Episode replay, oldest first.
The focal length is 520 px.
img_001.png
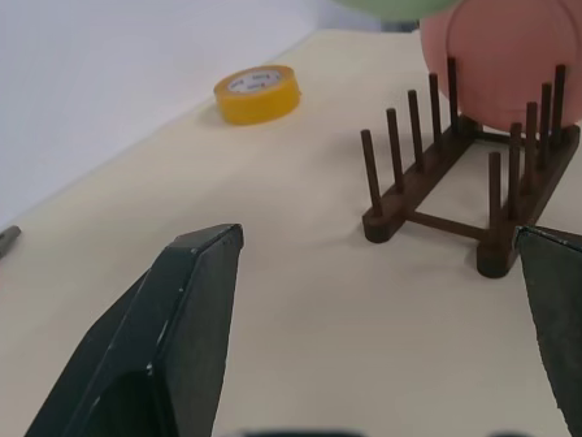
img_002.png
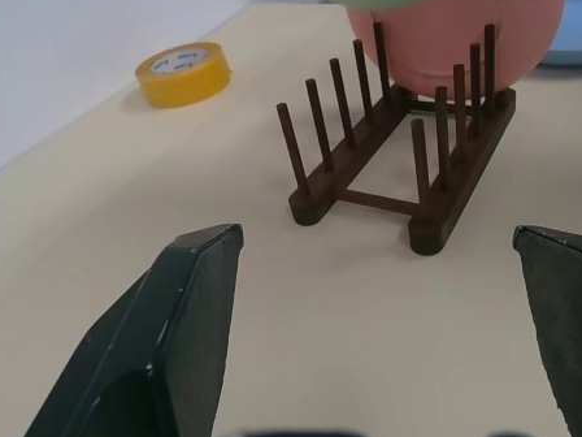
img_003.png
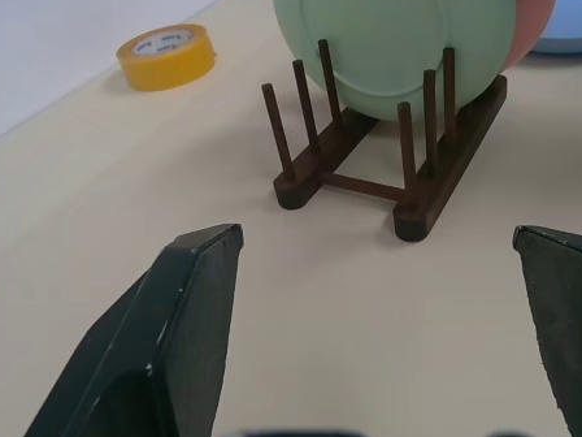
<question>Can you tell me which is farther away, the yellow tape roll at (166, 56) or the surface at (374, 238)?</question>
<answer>the yellow tape roll at (166, 56)</answer>
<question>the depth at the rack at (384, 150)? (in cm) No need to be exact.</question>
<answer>40 cm</answer>
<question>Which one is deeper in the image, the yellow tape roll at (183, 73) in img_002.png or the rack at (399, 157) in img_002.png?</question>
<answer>the yellow tape roll</answer>
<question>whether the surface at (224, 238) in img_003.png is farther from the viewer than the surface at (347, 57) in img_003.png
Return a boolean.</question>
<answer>false</answer>
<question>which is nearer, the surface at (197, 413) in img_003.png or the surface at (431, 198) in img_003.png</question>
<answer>the surface at (197, 413) in img_003.png</answer>
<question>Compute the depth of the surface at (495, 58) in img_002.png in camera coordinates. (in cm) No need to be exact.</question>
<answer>37 cm</answer>
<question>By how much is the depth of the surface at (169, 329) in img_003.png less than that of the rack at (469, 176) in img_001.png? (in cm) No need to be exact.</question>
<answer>37 cm</answer>
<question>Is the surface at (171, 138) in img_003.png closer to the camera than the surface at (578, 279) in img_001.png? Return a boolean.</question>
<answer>false</answer>
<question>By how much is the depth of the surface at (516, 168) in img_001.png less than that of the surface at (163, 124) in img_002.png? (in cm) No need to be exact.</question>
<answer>24 cm</answer>
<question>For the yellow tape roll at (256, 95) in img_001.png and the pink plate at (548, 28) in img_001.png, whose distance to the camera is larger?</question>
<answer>the yellow tape roll</answer>
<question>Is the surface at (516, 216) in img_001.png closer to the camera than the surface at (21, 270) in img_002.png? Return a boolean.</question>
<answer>true</answer>
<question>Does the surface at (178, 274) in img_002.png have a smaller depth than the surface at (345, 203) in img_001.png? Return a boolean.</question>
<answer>true</answer>
